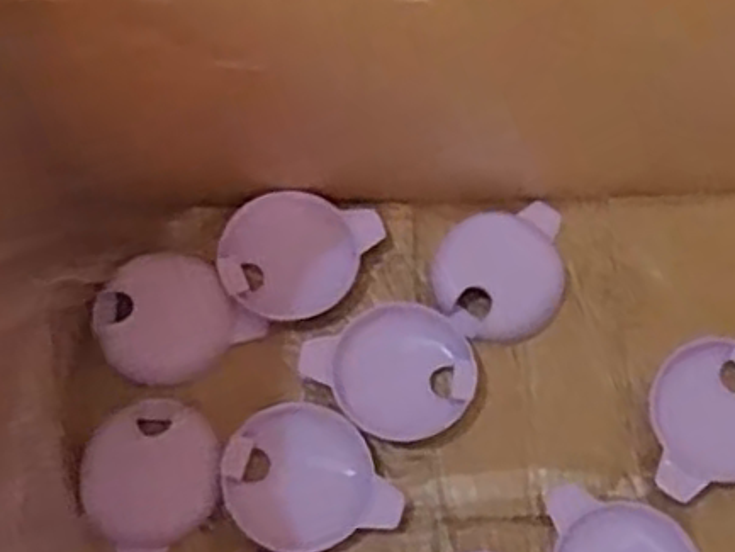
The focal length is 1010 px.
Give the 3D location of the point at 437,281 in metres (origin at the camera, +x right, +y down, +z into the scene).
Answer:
(0.047, 0.004, 0.672)

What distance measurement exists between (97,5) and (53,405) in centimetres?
22.7

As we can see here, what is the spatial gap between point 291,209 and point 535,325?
0.583 feet

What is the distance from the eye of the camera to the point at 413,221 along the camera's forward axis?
687 millimetres

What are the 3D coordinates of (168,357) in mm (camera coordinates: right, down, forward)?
(-124, 51, 633)

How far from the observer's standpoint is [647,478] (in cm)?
62.9

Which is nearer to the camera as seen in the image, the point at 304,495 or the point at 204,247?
the point at 304,495

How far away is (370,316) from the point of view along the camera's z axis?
2.101ft

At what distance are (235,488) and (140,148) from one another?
207mm

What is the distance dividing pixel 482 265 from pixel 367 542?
195 mm

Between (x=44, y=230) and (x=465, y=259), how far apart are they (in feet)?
0.898

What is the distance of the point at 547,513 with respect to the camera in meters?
0.620

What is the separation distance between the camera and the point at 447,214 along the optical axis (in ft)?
2.267

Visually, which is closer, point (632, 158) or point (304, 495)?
point (304, 495)

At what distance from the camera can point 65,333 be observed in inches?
23.68

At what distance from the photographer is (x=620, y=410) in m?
0.648

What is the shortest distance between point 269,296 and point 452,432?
0.146 meters

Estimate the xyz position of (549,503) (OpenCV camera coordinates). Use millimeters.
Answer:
(111, 139, 614)

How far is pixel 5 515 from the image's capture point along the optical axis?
19.48 inches

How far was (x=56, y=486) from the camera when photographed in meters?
0.574

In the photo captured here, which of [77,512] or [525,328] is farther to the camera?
[525,328]
